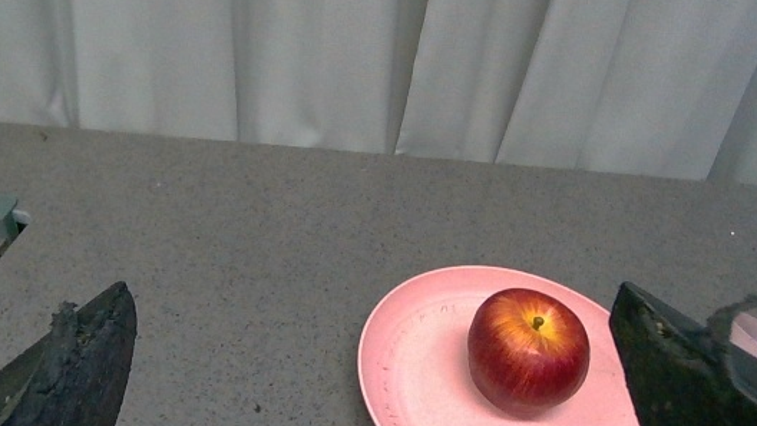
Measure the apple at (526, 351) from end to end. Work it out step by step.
Actual span ≈ 8.4 cm
Edges: (499, 408), (553, 299)
Apparent span = sqrt((553 - 499)^2 + (408 - 299)^2) = 122 px
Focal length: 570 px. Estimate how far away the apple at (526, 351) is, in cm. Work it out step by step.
Distance = focal length * actual span / apparent span = 570 * 8.4 / 122 = 39.2 cm
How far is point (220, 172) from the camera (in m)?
0.68
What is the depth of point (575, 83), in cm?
64.5
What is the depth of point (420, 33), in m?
0.64
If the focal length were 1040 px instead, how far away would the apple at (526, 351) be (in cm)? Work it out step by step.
Distance = focal length * actual span / apparent span = 1040 * 8.4 / 122 = 71.6 cm
